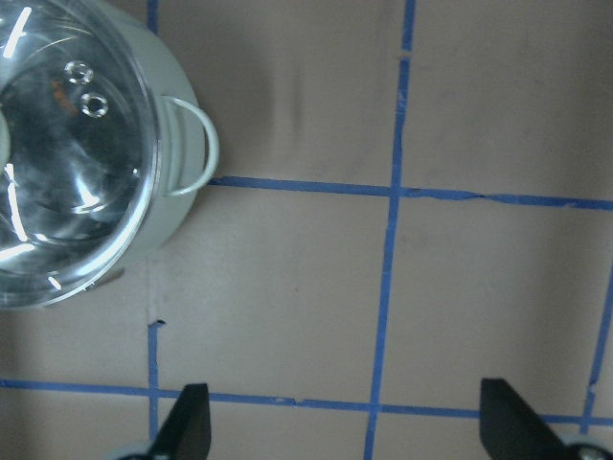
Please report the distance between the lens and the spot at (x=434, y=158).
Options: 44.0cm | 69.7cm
44.0cm

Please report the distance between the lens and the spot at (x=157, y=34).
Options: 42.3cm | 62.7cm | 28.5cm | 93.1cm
42.3cm

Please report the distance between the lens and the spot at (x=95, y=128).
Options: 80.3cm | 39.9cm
39.9cm

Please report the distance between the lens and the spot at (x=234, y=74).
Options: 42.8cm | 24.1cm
42.8cm

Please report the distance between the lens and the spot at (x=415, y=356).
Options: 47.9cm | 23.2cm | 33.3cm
47.9cm

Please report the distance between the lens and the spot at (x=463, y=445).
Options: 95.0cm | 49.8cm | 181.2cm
49.8cm

